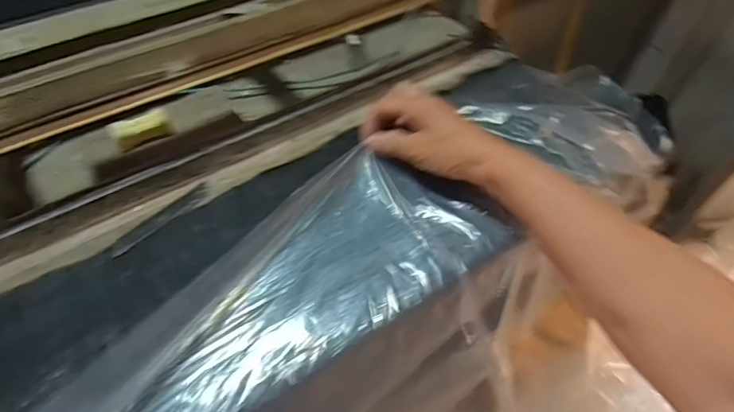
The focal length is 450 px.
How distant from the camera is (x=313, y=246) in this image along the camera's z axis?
389mm

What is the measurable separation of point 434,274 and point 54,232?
1.068 feet

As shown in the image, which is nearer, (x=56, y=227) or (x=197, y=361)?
(x=197, y=361)

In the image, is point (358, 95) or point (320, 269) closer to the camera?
point (320, 269)

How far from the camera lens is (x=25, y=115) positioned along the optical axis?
0.326 meters

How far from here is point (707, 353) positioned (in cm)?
27.2

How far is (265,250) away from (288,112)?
6.39 inches

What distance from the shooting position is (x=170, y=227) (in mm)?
400

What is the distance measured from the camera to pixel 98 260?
38.0cm

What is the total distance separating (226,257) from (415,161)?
0.186m

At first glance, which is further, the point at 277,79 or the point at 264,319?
the point at 277,79

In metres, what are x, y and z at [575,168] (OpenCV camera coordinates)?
(0.203, -0.037, 0.440)

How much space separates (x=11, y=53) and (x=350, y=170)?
359 millimetres

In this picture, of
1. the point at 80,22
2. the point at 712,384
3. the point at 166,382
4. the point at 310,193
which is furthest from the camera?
the point at 80,22

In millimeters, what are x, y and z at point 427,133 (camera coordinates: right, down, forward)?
(54, -66, 408)

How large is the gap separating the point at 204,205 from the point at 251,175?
0.051 metres

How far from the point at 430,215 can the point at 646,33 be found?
1.163 meters

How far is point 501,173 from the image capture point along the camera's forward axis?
364 millimetres

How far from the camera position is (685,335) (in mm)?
281

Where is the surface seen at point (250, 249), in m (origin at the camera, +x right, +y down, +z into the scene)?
(-0.100, 0.037, 0.387)

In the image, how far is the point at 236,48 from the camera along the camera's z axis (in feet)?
1.276

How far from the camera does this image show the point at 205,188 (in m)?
0.427

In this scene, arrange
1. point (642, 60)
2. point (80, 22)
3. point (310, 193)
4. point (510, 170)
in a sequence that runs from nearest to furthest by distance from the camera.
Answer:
point (510, 170) < point (310, 193) < point (80, 22) < point (642, 60)
